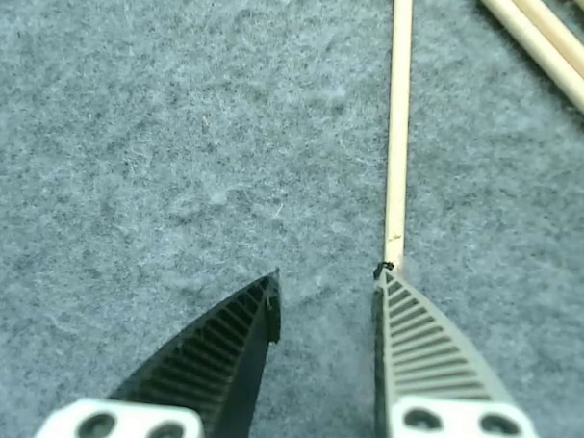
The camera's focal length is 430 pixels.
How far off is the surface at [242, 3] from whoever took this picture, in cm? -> 14.7 cm
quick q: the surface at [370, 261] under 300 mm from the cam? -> Yes
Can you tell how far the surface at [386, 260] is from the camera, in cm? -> 13.2 cm
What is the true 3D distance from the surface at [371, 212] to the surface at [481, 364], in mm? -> 59 mm
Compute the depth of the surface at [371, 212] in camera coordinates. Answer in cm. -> 13.5 cm
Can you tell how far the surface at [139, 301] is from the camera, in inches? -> 5.7 in
